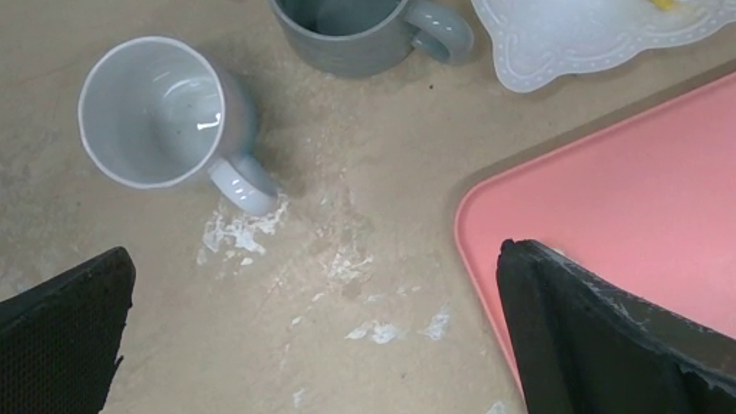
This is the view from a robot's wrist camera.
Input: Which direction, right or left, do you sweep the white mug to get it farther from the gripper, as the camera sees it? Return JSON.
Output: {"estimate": "left"}
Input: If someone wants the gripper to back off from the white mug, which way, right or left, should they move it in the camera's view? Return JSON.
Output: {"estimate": "right"}
